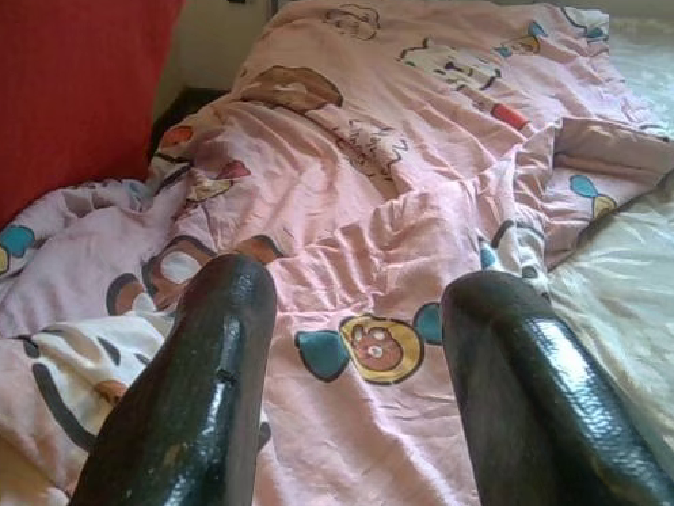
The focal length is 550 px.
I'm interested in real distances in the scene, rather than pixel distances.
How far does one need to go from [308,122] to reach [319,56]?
0.826 feet

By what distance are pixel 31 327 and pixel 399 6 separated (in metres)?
1.050

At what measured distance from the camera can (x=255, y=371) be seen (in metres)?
0.081

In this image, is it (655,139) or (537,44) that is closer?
(655,139)

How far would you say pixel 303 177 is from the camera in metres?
0.682

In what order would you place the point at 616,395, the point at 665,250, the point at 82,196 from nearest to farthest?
the point at 616,395 → the point at 82,196 → the point at 665,250

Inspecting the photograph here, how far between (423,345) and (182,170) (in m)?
0.457

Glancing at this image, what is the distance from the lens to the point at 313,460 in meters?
0.385

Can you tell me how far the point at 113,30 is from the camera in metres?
0.510

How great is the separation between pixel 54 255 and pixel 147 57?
0.256m

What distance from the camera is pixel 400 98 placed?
2.896ft

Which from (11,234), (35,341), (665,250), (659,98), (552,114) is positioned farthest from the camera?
(659,98)

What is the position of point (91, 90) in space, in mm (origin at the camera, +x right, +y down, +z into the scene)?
(-244, -161, 529)

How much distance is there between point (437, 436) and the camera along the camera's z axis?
41.6cm

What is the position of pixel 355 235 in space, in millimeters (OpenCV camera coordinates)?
(18, -18, 557)

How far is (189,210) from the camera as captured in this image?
2.056 feet

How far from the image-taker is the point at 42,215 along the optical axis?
1.720ft

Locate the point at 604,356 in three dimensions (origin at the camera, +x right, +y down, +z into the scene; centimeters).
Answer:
(25.7, 10.0, 52.9)

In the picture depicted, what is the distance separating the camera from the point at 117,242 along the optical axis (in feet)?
1.816

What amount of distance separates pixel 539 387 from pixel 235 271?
5.2cm

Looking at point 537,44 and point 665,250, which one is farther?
point 537,44

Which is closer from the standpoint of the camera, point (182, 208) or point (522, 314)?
point (522, 314)

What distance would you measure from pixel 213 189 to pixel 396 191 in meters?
0.222
